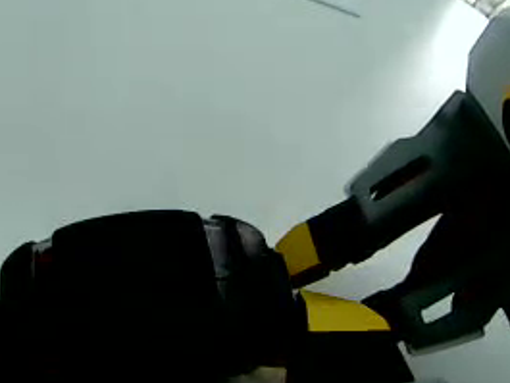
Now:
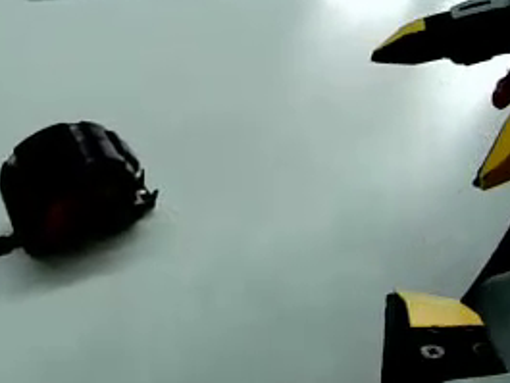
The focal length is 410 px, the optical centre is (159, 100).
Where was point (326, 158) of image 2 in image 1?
hidden
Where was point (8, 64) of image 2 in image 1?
[95, 24]
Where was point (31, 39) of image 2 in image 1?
[138, 1]
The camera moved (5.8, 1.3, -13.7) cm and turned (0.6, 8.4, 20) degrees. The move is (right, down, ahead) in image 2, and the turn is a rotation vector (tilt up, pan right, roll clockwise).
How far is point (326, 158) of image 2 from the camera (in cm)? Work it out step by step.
In image 1: hidden, so can't triangulate
Depth by eye ~ 36.8 cm
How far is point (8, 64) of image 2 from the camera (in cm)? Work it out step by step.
In image 1: (95, 24)
Lens distortion: too large to triangulate
Depth by eye ~ 39.6 cm
